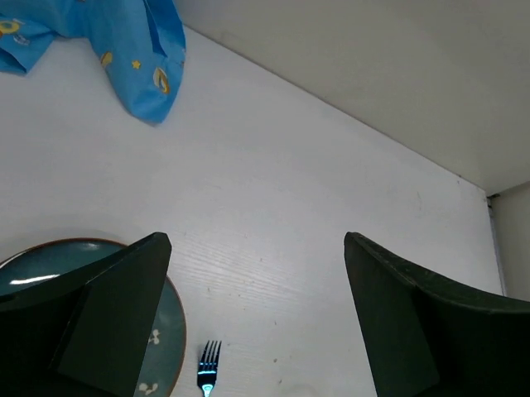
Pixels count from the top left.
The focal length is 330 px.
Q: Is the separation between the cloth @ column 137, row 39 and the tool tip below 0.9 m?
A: yes
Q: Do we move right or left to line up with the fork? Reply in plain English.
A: I'm going with left.
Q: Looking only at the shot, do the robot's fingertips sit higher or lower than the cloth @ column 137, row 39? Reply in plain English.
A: In the shot, the robot's fingertips appear lower than the cloth @ column 137, row 39.
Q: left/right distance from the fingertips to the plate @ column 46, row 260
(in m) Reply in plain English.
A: Just about 0.219 m left.
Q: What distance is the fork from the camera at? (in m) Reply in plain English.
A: I'd say 0.381 m.
